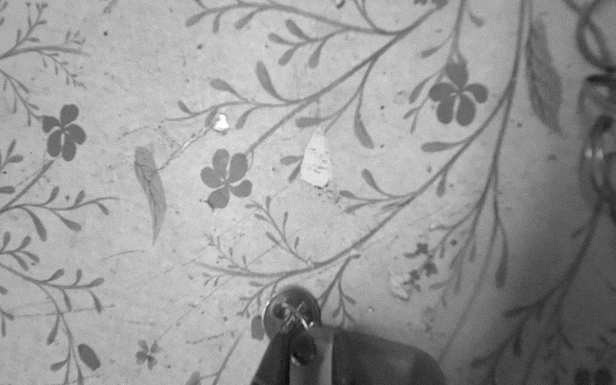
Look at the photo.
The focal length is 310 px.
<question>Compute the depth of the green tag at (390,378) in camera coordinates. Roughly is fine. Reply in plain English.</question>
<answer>It's 10 centimeters away.</answer>
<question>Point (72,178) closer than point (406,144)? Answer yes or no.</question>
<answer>No.</answer>
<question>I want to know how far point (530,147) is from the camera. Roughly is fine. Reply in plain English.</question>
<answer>It's 8 centimeters away.</answer>
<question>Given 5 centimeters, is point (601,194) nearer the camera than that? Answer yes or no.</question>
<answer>No.</answer>
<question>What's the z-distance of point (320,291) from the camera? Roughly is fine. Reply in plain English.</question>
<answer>It's roughly 10 centimeters from the lens.</answer>
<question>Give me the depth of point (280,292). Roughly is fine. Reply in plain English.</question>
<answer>Roughly 10 centimeters from the viewpoint.</answer>
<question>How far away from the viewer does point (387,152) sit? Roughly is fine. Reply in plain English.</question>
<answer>Approximately 9 centimeters.</answer>
